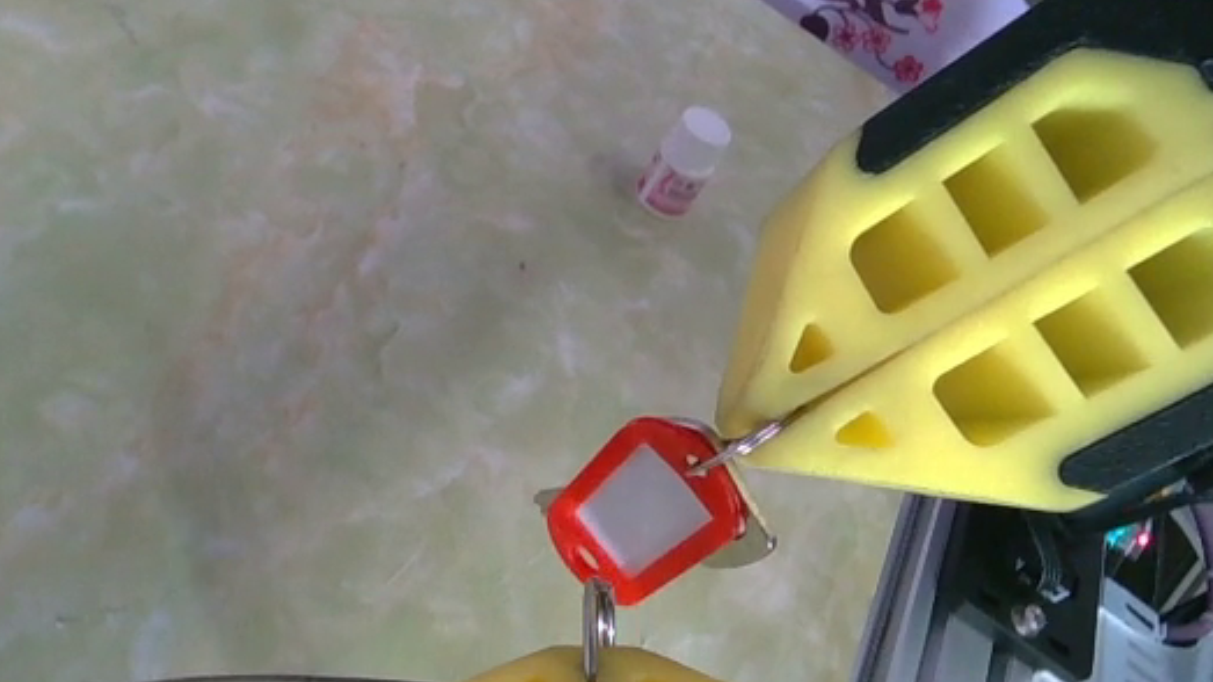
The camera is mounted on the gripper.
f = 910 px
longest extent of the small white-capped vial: 5.6 cm
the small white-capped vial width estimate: 2.8 cm
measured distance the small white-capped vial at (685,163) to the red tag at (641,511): 32.6 cm
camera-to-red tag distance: 12.5 cm
